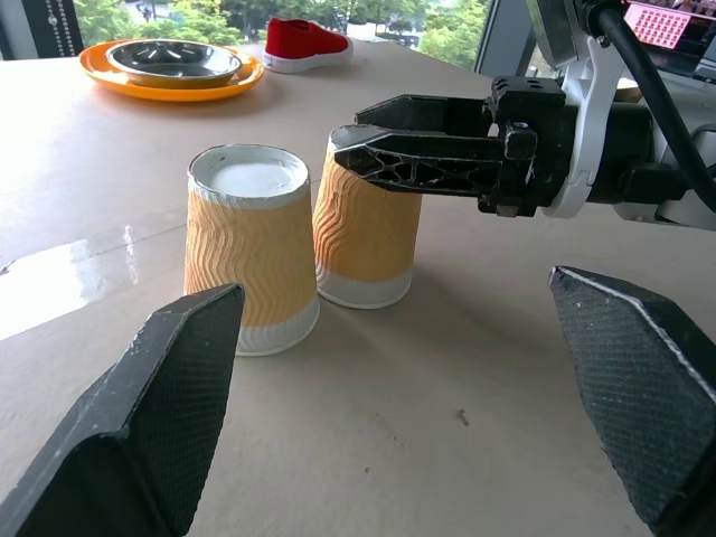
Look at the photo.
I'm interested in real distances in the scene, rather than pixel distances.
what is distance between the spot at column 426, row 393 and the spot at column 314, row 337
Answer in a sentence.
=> The actual distance between the spot at column 426, row 393 and the spot at column 314, row 337 is close to 6.5 centimetres.
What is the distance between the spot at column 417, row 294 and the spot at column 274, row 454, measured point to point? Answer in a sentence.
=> Going straight from the spot at column 417, row 294 to the spot at column 274, row 454 covers 13.4 centimetres.
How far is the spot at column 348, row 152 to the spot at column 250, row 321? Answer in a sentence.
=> The straight-line distance between the spot at column 348, row 152 and the spot at column 250, row 321 is 9.5 centimetres.
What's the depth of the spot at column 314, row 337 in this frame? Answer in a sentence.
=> The spot at column 314, row 337 has a depth from the camera of 23.6 centimetres.
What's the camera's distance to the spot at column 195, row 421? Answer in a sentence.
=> The spot at column 195, row 421 lies at roughly 7.3 centimetres from the camera.
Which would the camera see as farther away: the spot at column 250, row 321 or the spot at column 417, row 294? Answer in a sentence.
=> In terms of distance to the camera, between the spot at column 250, row 321 and the spot at column 417, row 294 the larger belongs to the spot at column 417, row 294.
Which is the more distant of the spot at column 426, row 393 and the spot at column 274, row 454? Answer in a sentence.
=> Comparing the spot at column 426, row 393 with the spot at column 274, row 454, the object at greater depth is the spot at column 426, row 393.
